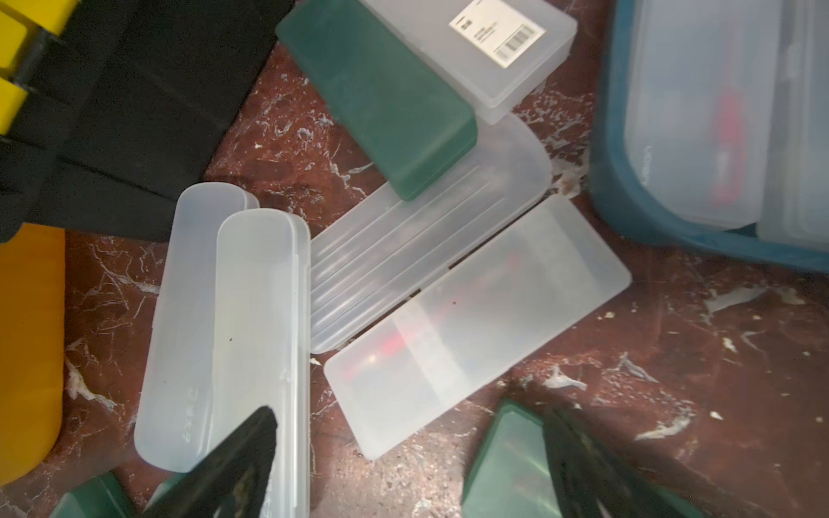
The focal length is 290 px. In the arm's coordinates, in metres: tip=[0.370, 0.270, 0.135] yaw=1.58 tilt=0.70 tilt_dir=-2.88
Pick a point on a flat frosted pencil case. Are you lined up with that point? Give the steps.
Flat frosted pencil case: at (475, 327)
Where the gripper would land if lowered vertically: (439, 372)
Gap right in the picture ~ 0.023 m
Gap up in the picture ~ 0.027 m
Picture right, in the arm's axes = (cos(yaw), sin(yaw)) = (cos(1.58), sin(1.58)) = (-0.009, 1.000)
Picture up, in the arm's axes = (-sin(yaw), cos(yaw)) = (-1.000, -0.009)
Move = gap right * picture right + gap up * picture up = 0.023 * (-0.009, 1.000) + 0.027 * (-1.000, -0.009) = (-0.027, 0.023) m
Target = tip + move = (0.370, 0.270) + (-0.027, 0.023) = (0.343, 0.293) m
Distance to move = sqrt((-0.027)**2 + 0.023**2) = 0.035 m
Lined up (within 0.02 m)? 0.035 >= 0.02, so no
